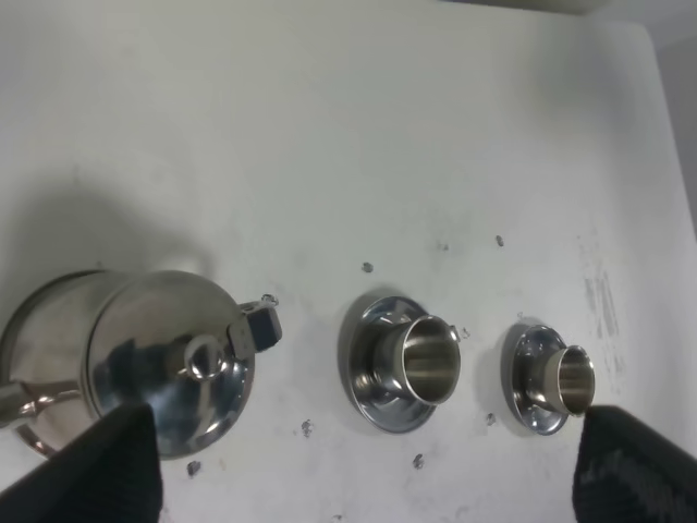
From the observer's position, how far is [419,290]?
499 millimetres

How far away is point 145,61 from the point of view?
368 millimetres

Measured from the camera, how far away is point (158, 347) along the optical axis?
254mm

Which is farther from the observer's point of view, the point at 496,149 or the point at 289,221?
the point at 496,149

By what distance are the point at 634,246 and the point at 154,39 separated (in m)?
0.58

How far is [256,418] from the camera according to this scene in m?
0.39

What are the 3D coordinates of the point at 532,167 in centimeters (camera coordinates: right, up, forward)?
(16.8, 9.4, 62.9)

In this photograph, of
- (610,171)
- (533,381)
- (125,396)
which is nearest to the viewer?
(125,396)

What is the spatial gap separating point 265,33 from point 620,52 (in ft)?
1.75

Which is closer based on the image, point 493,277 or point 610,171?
point 493,277

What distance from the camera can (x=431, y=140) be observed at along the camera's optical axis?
53.2 centimetres

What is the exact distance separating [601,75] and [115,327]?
0.67 metres

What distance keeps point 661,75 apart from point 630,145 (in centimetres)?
20.5

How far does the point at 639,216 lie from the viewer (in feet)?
2.54

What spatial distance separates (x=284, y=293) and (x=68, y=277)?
13.1 cm

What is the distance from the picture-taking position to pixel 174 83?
37.8cm

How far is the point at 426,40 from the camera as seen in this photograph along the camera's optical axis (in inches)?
21.41

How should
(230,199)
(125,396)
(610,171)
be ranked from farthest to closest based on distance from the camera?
(610,171), (230,199), (125,396)

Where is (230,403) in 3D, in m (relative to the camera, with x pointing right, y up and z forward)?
(-0.051, -0.057, 0.275)

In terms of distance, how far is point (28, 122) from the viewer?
12.64 inches

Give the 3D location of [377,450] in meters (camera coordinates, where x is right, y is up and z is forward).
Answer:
(0.016, -0.125, 0.448)

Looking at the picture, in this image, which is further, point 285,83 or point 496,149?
point 496,149

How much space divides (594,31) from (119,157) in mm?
600
